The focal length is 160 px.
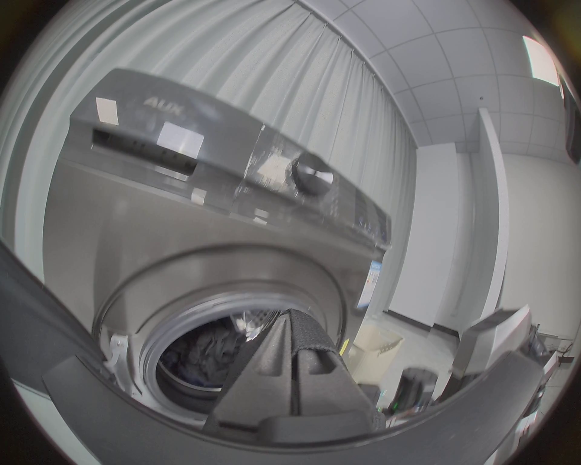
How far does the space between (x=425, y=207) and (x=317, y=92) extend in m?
2.24

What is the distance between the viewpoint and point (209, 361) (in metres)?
0.30

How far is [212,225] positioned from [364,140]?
1.48 meters

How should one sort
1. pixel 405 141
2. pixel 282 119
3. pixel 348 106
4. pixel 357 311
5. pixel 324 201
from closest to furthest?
pixel 324 201, pixel 357 311, pixel 282 119, pixel 348 106, pixel 405 141

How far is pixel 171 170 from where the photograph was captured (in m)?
0.12

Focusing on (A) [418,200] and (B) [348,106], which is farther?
(A) [418,200]

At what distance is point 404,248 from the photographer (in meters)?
2.00

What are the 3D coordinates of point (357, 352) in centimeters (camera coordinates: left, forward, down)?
(-29.6, 54.2, 52.3)

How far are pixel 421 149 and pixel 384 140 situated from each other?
1.54 metres

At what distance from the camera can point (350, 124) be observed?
41.24 inches

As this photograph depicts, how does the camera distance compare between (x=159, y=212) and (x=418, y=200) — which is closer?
(x=159, y=212)

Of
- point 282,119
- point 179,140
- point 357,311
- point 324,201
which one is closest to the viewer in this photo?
point 179,140

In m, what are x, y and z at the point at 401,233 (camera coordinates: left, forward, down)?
(-1.520, 1.847, 0.012)

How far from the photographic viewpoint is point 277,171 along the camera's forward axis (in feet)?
0.57

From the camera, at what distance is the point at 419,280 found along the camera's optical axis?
5.851ft

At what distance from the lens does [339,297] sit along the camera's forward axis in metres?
0.28

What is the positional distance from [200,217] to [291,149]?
0.14m

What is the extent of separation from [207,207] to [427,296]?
2.66 meters

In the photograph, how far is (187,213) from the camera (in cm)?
13.5

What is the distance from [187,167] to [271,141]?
10.1 centimetres

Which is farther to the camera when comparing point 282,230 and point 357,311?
point 357,311

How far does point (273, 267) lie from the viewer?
0.20 metres

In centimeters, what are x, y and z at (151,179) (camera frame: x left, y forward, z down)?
(12.8, 11.2, -4.9)
